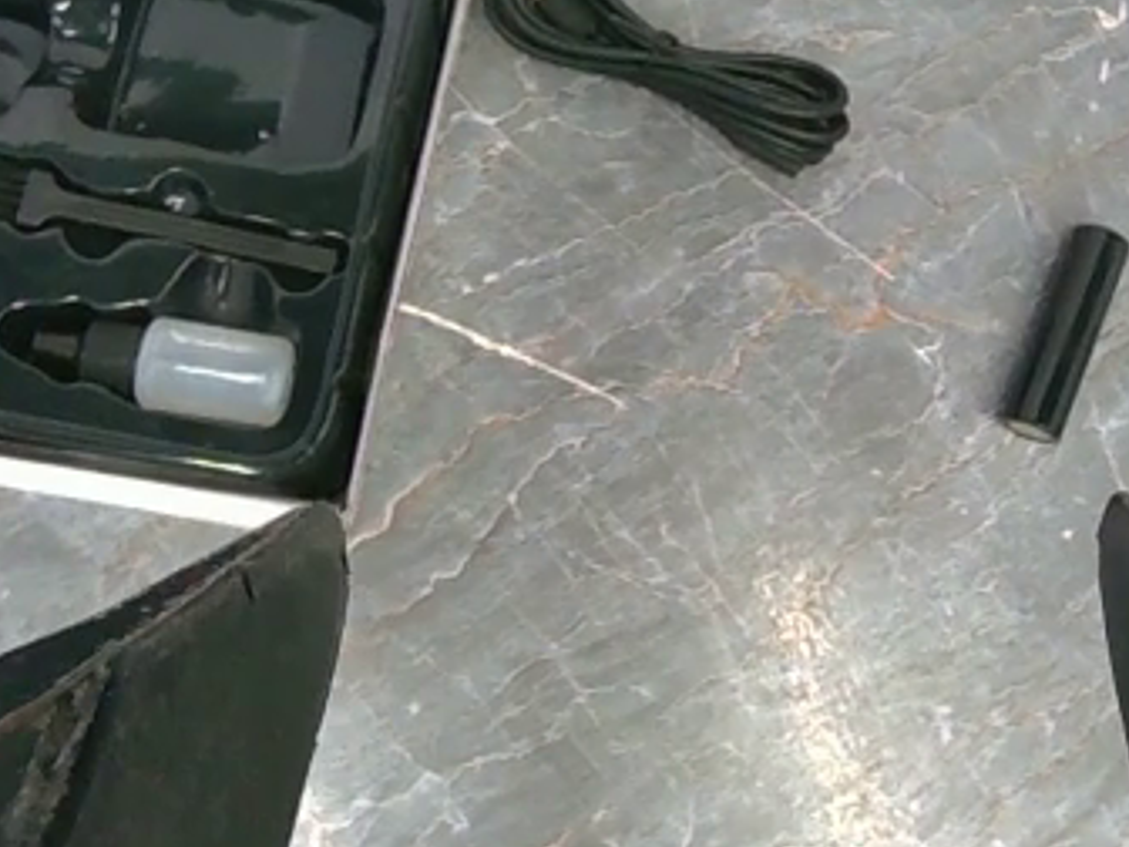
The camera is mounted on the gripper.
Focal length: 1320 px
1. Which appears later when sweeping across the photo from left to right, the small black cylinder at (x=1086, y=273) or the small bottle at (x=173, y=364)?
the small black cylinder
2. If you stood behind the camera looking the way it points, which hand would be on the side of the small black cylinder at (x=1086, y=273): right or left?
right
